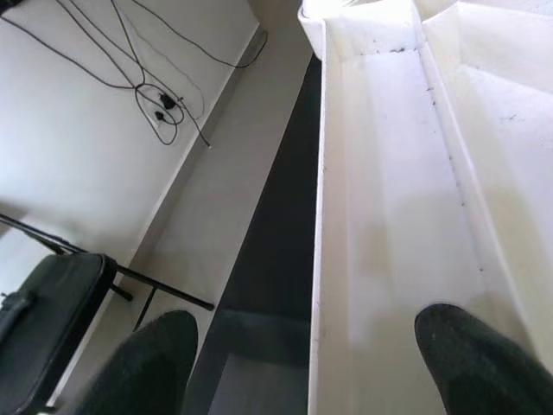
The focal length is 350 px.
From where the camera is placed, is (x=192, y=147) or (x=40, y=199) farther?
(x=192, y=147)

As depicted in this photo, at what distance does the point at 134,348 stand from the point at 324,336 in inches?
1.91

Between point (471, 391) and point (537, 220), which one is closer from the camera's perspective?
point (471, 391)

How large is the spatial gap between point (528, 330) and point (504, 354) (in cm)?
3.8

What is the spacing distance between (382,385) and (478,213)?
0.071 m

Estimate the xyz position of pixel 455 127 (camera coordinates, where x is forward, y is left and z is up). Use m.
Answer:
(0.164, -0.083, 0.036)

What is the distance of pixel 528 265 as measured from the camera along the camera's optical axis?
0.116 meters

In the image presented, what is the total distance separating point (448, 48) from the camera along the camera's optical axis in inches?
8.28

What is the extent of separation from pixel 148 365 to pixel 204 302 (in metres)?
1.006

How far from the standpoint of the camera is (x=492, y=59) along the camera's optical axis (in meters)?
0.191

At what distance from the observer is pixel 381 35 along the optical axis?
23.8 cm

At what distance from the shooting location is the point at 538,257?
0.391 feet

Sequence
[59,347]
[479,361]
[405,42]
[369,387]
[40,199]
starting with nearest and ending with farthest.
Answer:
[479,361] → [369,387] → [405,42] → [59,347] → [40,199]

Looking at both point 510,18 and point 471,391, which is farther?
point 510,18

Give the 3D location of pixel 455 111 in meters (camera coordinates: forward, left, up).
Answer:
(0.186, -0.094, 0.049)

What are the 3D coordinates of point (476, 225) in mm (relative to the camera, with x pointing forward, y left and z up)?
(133, -75, -8)

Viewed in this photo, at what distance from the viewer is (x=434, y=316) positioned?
0.091m

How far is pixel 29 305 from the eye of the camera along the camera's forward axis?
81.3 centimetres

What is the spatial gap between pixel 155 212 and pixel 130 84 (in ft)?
1.615

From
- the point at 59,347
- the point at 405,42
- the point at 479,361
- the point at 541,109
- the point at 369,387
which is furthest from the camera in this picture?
the point at 59,347

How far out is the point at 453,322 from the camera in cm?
8.5

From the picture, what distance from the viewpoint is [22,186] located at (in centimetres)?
99.3

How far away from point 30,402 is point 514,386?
33.42 inches
